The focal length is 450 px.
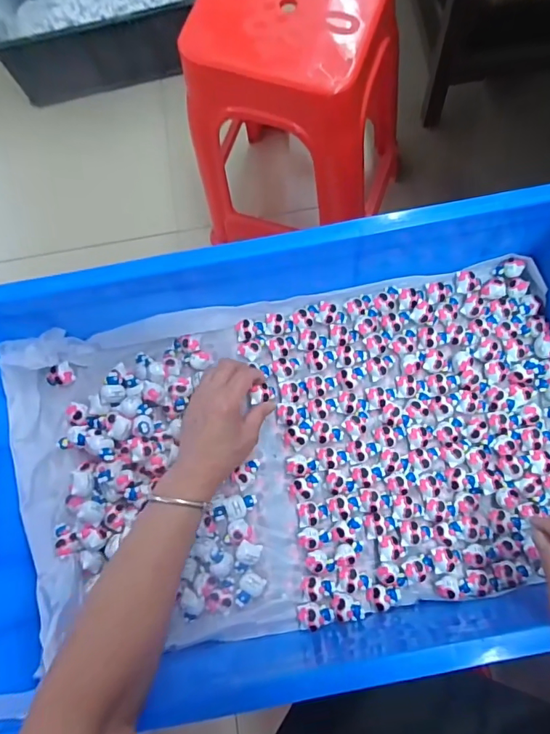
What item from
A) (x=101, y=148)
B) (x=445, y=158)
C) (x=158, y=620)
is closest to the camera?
(x=158, y=620)

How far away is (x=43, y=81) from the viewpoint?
1.30 meters

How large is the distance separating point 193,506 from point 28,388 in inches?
10.07

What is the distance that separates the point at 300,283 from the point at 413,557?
12.81 inches

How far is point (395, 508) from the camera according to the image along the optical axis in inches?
17.69

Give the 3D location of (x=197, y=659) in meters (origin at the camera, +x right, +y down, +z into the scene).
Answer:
(-0.074, 0.298, 0.443)

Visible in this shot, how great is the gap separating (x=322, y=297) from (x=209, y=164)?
0.48 metres

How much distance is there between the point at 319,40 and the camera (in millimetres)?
694

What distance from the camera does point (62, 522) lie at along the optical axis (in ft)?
1.65

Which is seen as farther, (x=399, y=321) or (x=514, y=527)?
(x=399, y=321)

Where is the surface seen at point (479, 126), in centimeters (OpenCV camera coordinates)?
(62.5, -71.1, 132.4)

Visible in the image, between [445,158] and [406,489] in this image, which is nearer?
[406,489]

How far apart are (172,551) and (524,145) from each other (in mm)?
1415

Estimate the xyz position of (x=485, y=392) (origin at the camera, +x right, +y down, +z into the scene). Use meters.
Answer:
(0.238, 0.030, 0.471)

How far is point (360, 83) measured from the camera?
0.70 metres

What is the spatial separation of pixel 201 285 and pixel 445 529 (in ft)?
1.22

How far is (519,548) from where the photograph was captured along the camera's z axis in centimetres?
41.6

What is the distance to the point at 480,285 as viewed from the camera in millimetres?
505

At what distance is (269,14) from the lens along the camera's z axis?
2.315 feet

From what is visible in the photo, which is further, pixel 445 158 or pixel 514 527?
pixel 445 158

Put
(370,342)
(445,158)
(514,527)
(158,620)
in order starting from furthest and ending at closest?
(445,158)
(370,342)
(514,527)
(158,620)

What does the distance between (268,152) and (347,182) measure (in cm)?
50.1

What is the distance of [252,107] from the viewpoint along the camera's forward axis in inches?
29.37
